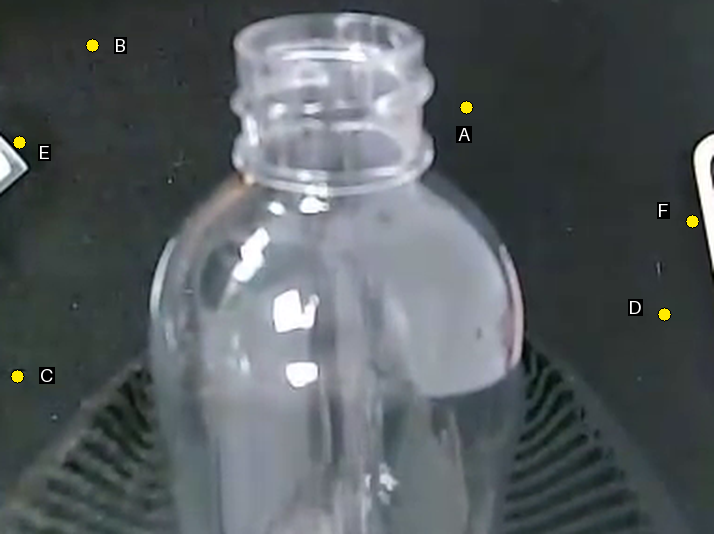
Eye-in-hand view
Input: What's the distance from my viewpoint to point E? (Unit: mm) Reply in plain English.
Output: Point E sits about 217 mm away.
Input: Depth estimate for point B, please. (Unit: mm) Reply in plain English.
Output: 221 mm, roughly.
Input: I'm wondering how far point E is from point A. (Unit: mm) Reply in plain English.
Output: About 119 mm, straight-line.
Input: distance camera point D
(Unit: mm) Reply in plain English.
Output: Somewhere near 252 mm.
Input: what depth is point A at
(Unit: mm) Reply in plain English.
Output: Point A sits about 240 mm away.
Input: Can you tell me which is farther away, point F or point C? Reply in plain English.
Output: My answer is point F.
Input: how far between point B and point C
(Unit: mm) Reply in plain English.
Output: Somewhere around 86 mm.
